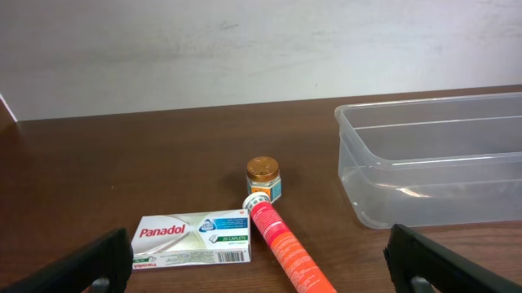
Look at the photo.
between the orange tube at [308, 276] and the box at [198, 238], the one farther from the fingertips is the box.
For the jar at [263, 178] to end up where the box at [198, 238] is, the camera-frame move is 2.6 inches to the left, 2.2 inches down and 2.0 inches back.
